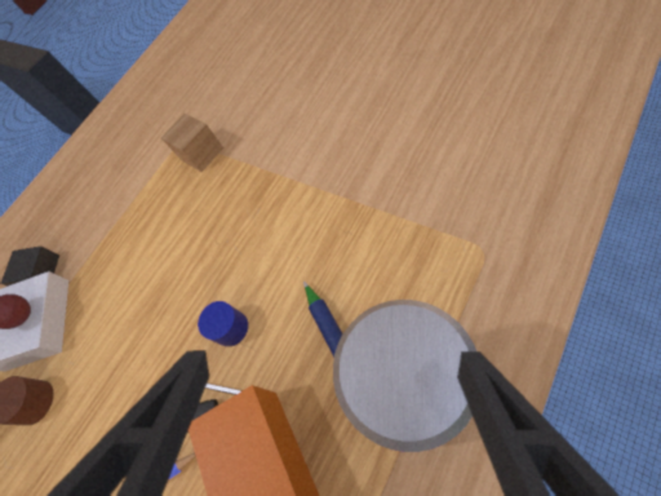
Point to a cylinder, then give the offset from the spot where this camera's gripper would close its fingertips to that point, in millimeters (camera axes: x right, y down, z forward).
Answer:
(222, 323), offset (-86, 28, 205)

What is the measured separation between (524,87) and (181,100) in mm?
393

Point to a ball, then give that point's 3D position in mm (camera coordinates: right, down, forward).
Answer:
(13, 310), at (-277, 55, 344)

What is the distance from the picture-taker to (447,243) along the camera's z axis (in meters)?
0.324

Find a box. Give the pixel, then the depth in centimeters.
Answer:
[39, 323], 36.0 centimeters

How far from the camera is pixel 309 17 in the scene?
19.90 inches

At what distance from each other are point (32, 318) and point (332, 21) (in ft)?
1.516

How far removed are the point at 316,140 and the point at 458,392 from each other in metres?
0.309

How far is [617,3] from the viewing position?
0.392 metres

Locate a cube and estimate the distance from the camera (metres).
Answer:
[193,142], 0.402 metres

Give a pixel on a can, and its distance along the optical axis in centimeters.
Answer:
(403, 375), 17.2 centimeters

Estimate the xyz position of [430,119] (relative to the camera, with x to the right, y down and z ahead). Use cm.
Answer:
(9.8, -12.6, 38.6)

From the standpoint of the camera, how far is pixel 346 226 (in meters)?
0.355

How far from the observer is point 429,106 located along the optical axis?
394 mm

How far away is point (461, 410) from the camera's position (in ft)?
0.528

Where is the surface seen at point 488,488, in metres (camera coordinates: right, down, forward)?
(0.100, 0.152, 0.248)

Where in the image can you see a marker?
(323, 319)

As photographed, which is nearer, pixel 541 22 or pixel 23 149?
pixel 541 22

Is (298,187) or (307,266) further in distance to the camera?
(298,187)

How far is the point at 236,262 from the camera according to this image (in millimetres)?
367

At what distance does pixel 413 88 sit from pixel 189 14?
1.256 feet

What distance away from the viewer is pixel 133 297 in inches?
14.90

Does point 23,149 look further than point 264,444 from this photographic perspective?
Yes
